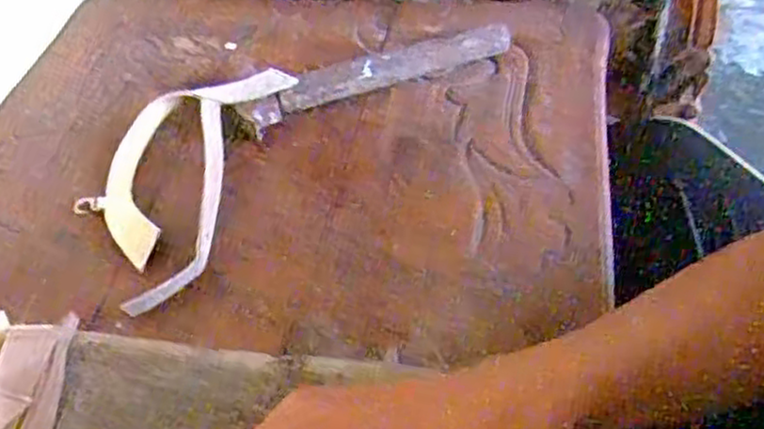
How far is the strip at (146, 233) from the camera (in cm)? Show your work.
Endpoints: (250, 76), (130, 315)
Actual span ~ 17.6 cm
Span in pixels = sqrt((250 - 130)**2 + (315 - 76)**2) = 267 px
Focal length ~ 730 px
Distance from the camera = focal length * actual span / span in pixels = 730 * 17.6 / 267 = 48.1 cm
